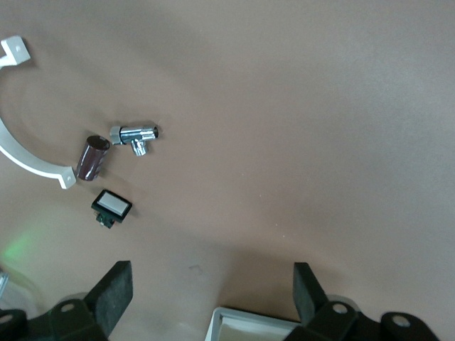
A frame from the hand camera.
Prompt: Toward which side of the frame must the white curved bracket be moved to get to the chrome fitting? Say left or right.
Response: right

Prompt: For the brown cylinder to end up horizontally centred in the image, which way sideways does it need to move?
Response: right

